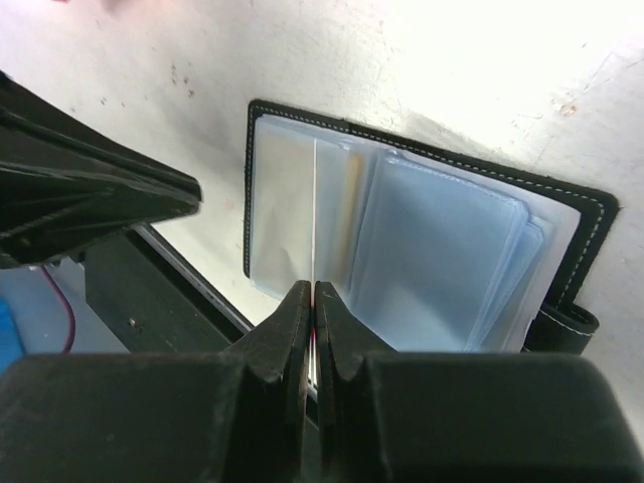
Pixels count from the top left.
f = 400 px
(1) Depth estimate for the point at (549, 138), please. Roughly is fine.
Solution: roughly 13 centimeters
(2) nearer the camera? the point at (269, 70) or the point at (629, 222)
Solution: the point at (629, 222)
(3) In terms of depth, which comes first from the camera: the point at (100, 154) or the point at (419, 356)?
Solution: the point at (419, 356)
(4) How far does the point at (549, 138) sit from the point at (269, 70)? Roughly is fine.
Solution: roughly 12 centimeters
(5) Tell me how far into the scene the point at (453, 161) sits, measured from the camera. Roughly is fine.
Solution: roughly 15 centimeters
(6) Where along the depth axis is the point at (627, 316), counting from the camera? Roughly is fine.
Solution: roughly 13 centimeters
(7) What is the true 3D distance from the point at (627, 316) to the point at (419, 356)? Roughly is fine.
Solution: roughly 14 centimeters
